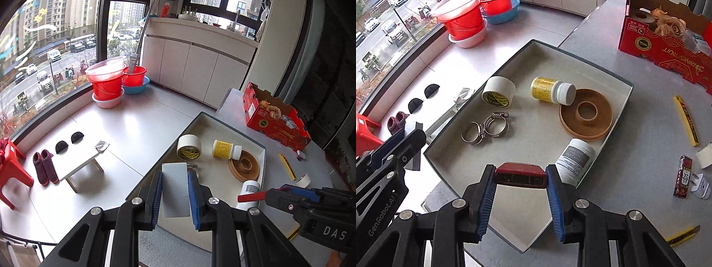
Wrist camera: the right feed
farther of the table at (x=650, y=128) and the small red box at (x=521, y=175): the table
the tape roll at (x=498, y=92) width estimate: 45 mm
